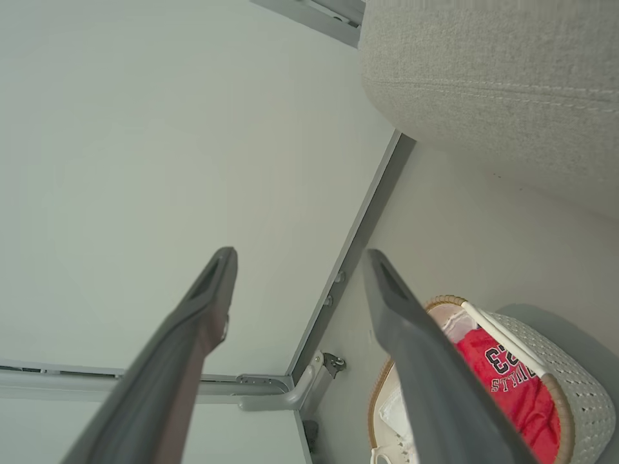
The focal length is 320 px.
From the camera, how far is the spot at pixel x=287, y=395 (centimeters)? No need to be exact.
about 93 cm
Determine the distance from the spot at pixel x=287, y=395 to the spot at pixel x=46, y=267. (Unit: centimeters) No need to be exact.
about 73 cm
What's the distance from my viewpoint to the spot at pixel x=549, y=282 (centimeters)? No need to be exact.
about 46 cm
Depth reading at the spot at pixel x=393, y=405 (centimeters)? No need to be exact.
about 52 cm
